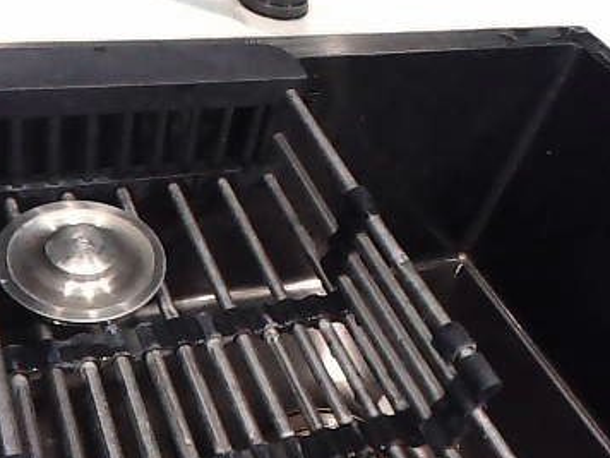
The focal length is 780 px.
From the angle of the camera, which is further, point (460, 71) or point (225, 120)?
point (460, 71)

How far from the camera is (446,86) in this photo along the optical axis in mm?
543

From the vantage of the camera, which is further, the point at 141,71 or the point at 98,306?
the point at 141,71

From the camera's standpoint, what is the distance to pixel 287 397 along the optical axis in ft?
1.272

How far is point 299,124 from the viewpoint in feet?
1.454

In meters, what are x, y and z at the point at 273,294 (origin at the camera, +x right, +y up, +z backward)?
(-0.017, -0.036, -0.425)

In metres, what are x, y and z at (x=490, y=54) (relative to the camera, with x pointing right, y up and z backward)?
(0.125, 0.118, -0.541)

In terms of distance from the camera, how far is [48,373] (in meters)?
0.350

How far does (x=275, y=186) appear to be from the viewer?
0.490 metres

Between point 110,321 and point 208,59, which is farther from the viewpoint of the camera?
point 208,59

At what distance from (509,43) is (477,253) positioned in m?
0.194

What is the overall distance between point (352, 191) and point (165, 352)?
124mm

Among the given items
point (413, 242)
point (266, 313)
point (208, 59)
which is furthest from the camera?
point (413, 242)

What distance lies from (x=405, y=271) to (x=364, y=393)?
0.066m

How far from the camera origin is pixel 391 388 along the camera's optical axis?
39.3 centimetres

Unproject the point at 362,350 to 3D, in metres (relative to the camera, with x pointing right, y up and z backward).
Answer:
(0.030, -0.064, -0.408)

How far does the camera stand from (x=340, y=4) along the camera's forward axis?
55.2cm

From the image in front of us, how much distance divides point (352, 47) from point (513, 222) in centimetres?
22.3

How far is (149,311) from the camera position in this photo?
0.402 metres

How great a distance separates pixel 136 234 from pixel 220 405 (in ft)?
0.344

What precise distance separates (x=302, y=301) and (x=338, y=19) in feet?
0.703

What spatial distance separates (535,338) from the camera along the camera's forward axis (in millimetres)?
630

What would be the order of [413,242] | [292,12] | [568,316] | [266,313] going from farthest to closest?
1. [413,242]
2. [568,316]
3. [292,12]
4. [266,313]
